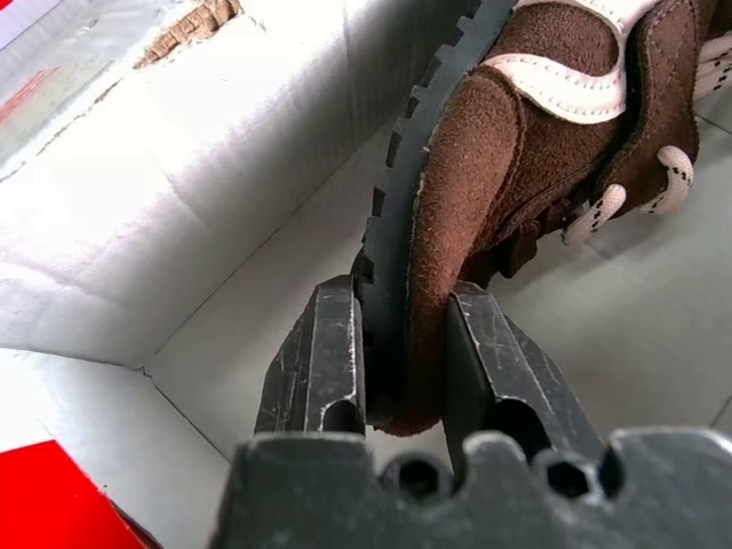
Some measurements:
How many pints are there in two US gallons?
There are 16 pints in two US gallons.

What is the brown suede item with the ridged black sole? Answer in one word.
Shoe

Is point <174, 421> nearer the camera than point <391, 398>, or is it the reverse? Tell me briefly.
The nearer one is point <391, 398>.

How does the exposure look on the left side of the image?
Very bright, partly overexposed

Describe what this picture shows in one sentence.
A black gripper holds a brown suede shoe with pale trim by its toe, above a light tiled floor next to a white cardboard box.

